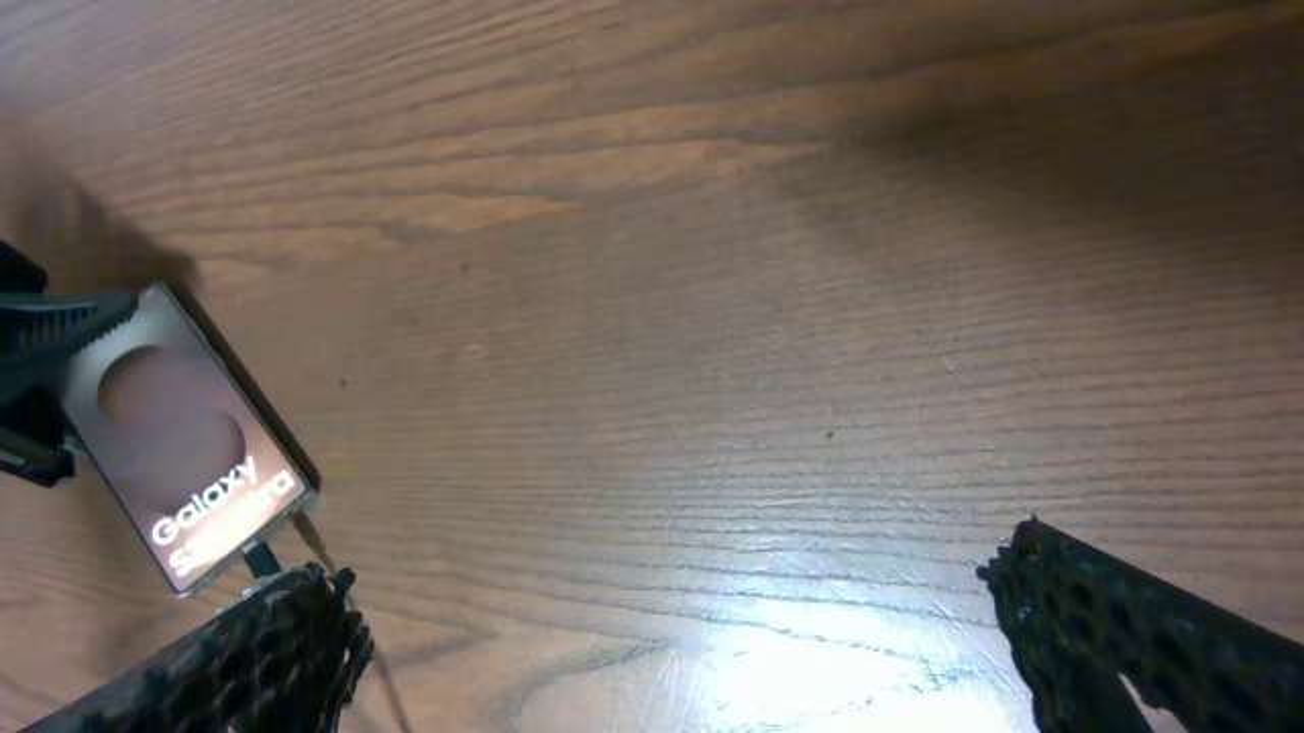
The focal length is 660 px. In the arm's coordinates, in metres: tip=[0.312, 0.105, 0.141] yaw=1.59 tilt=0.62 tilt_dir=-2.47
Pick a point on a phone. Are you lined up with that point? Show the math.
Phone: pixel (206, 479)
Spot straight below the gripper: (817, 483)
Gap right in the image ≈ -0.306 m
Gap up in the image ≈ -0.015 m
Image right, in the arm's axes = (cos(yaw), sin(yaw)) = (cos(1.59), sin(1.59)) = (-0.019, 1.000)
Image up, in the arm's axes = (-sin(yaw), cos(yaw)) = (-1.000, -0.019)
Move = gap right × image right + gap up × image up = -0.306 × (-0.019, 1.000) + (-0.015) × (-1.000, -0.019) = (0.021, -0.306) m
Target = tip + move = (0.312, 0.105) + (0.021, -0.306) = (0.333, -0.201) m
Distance to move = √(0.021² + (-0.306)²) = 0.307 m
Lined up (within 0.02 m)? 0.307 ≥ 0.02, so no
